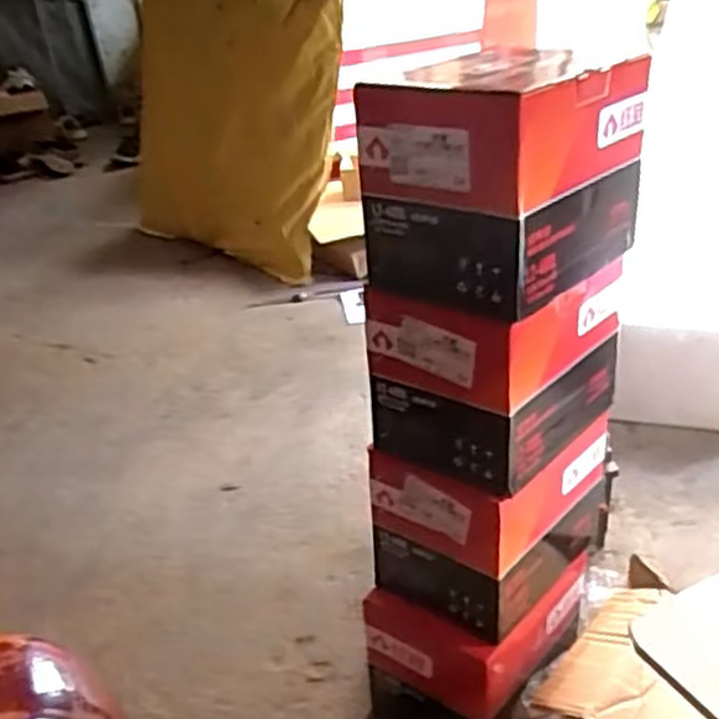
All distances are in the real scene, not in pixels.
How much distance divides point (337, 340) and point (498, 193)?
1.444 meters

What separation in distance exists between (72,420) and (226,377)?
38.9 cm

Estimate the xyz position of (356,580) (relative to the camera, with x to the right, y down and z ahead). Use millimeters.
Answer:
(-5, 360, 1369)

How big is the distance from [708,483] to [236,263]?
65.63 inches

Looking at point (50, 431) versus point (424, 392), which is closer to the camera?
point (424, 392)

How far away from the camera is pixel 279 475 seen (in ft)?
5.455

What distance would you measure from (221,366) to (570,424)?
51.20 inches

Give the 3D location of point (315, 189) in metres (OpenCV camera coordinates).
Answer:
(-0.125, -0.483, 2.425)

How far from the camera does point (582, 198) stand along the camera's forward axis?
79.9 cm

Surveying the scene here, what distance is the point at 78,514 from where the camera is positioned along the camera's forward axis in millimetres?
1567

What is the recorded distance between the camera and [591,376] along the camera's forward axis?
0.956 metres

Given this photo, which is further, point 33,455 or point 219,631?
point 33,455

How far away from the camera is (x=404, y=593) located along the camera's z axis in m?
1.048

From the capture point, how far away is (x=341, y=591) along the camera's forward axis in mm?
1349

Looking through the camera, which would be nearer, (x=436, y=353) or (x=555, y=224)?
(x=555, y=224)

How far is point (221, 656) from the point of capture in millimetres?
1250

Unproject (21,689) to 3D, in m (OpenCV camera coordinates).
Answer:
(-0.209, 0.204, 0.517)

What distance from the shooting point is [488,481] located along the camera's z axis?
875 mm

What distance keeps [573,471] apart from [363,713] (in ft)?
1.486

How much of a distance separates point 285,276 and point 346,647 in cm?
147.2

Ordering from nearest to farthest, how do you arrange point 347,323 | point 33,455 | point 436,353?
point 436,353 → point 33,455 → point 347,323

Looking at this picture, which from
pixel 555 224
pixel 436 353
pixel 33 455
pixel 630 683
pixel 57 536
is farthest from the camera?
pixel 33 455

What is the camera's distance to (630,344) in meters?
1.565
